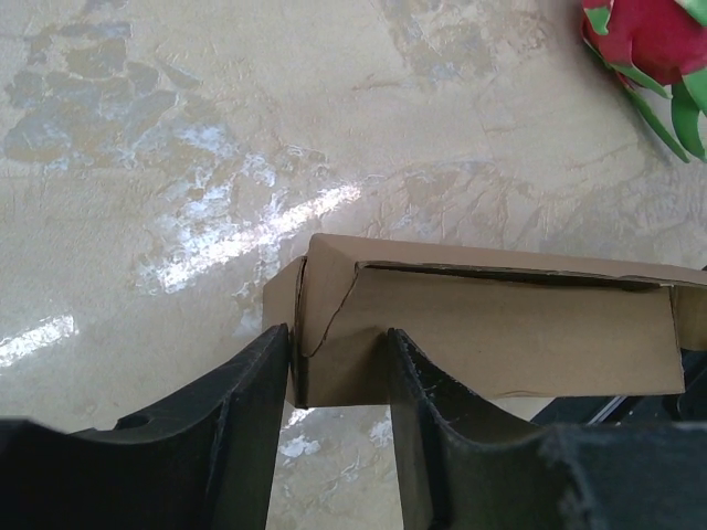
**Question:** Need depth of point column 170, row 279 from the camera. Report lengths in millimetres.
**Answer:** 213 millimetres.

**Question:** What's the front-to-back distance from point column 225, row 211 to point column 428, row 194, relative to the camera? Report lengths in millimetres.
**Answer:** 43 millimetres.

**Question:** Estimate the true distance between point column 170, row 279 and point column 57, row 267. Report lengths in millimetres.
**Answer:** 49 millimetres.

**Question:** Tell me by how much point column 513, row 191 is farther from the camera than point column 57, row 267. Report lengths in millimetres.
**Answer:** 95 millimetres.

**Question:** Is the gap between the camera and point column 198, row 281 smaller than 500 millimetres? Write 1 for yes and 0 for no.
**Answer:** 1

